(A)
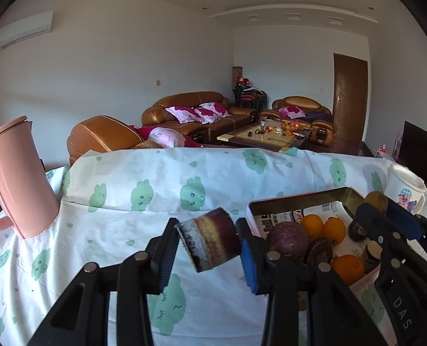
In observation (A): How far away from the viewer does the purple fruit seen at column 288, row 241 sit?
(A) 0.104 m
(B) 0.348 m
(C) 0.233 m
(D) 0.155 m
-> (D)
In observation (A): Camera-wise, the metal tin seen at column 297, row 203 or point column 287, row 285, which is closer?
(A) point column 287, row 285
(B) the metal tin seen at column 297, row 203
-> (A)
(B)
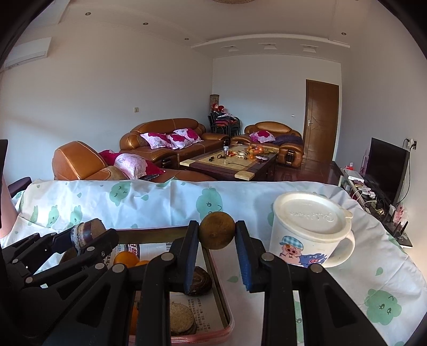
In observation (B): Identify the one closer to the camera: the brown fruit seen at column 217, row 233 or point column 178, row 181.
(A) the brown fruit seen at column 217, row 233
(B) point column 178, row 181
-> (A)
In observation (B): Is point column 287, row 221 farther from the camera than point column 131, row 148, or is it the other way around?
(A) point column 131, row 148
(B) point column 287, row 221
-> (A)
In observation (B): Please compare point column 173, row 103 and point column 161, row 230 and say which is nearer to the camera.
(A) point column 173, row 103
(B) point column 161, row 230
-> (B)
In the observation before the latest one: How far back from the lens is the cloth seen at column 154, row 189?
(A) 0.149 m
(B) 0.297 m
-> (B)
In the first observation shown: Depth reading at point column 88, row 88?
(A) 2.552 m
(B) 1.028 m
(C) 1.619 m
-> (C)
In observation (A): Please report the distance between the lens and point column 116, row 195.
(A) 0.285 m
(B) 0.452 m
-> (A)
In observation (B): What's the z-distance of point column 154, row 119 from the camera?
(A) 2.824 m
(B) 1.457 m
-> (A)
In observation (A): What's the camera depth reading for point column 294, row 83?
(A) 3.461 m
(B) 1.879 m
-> (A)
